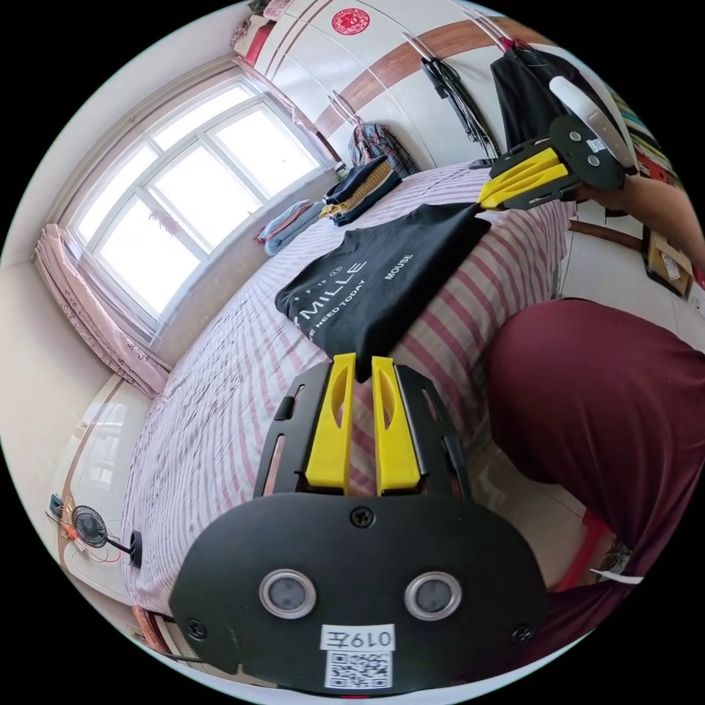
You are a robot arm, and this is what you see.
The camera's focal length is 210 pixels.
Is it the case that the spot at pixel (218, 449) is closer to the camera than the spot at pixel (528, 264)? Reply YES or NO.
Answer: NO
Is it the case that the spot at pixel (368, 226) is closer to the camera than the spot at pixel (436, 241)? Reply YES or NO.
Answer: NO
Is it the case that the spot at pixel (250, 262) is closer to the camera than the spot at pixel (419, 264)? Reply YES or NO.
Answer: NO
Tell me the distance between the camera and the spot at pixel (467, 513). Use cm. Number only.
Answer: 4.4
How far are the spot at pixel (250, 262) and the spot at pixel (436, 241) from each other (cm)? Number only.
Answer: 216.7
